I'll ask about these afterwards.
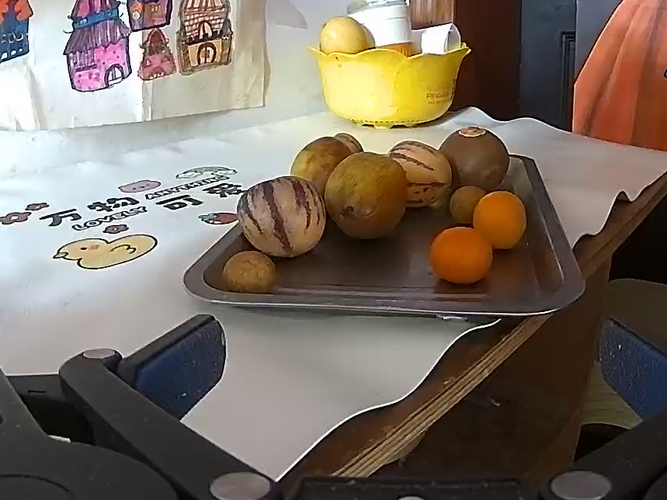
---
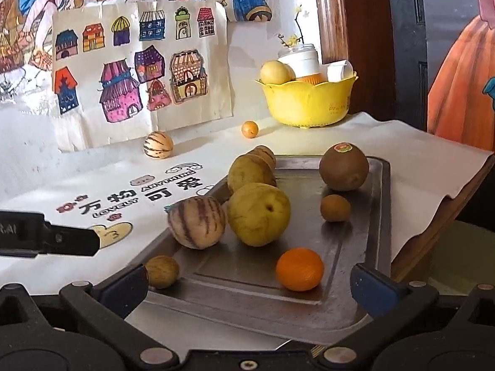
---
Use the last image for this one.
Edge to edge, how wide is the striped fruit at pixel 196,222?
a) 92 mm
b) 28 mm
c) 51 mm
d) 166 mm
c)

